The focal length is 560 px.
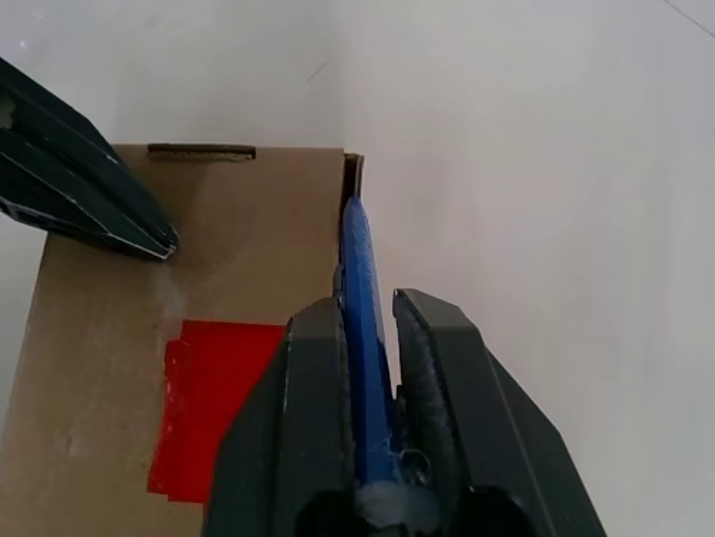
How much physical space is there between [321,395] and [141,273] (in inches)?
3.40

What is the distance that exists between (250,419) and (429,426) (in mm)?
21

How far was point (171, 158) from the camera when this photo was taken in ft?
0.49

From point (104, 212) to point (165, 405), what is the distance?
0.05 m

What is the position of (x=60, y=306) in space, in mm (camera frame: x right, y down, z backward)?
(-72, 9, -134)

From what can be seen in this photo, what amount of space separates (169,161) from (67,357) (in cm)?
5.6

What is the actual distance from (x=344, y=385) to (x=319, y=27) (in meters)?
0.22

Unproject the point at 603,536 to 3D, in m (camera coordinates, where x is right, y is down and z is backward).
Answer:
(0.025, 0.027, -0.056)

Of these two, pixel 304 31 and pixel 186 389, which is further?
pixel 304 31

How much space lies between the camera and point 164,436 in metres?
0.12

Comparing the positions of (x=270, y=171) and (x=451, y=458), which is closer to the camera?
(x=451, y=458)

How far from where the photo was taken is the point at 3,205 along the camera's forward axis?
13.1 cm

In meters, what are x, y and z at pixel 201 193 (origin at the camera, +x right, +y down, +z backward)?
(-0.040, -0.019, -0.143)

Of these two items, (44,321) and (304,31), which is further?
(304,31)

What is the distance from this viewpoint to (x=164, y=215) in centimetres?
13.5

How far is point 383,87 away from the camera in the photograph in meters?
0.24

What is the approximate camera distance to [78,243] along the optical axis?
0.14 meters

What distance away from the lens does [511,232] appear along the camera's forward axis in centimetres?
21.5

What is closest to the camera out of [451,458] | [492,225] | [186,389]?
[451,458]

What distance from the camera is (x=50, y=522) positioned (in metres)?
0.11

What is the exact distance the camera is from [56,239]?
14.3cm

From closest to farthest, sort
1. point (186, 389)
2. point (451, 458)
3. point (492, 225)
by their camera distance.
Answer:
point (451, 458)
point (186, 389)
point (492, 225)

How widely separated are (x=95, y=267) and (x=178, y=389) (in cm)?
4.0
